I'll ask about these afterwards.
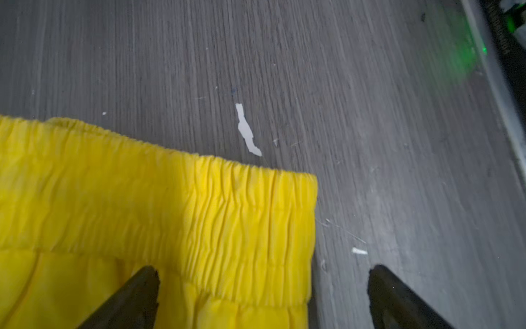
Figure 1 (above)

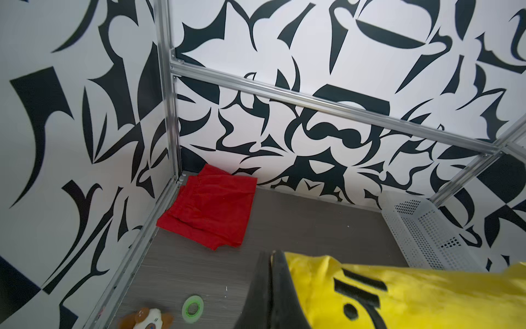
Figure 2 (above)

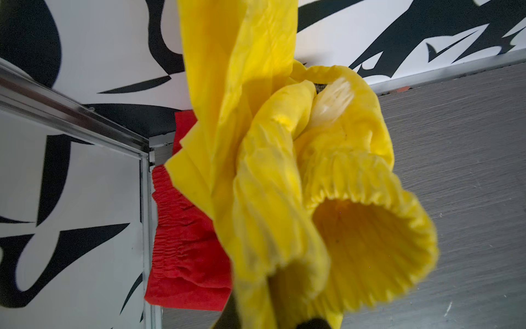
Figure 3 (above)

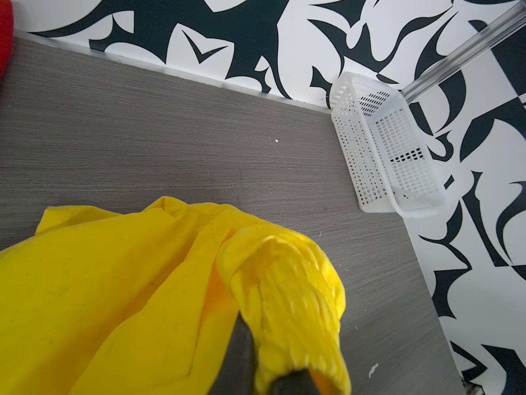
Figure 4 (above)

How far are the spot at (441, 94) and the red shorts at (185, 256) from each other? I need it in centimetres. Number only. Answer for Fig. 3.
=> 51.5
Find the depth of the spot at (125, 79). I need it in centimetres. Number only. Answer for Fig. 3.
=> 25.4
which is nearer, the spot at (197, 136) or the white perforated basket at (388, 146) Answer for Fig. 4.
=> spot at (197, 136)
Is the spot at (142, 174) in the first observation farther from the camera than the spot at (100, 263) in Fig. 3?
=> No.
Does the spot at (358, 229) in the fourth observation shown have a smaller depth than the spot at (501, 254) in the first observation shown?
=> No.
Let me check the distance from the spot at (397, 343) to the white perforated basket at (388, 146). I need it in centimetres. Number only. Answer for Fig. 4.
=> 49.9
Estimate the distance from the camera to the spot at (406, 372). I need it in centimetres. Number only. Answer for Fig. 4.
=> 46.9
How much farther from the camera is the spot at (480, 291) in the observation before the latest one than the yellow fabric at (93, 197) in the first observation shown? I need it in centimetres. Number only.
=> 15.6
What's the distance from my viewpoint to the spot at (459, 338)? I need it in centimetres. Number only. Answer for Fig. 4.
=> 60.4
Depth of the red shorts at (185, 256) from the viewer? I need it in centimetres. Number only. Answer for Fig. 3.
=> 26.3
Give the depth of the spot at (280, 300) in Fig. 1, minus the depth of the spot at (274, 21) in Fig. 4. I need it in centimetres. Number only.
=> -29.0
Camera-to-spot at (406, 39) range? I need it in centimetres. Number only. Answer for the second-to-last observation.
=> 29.2
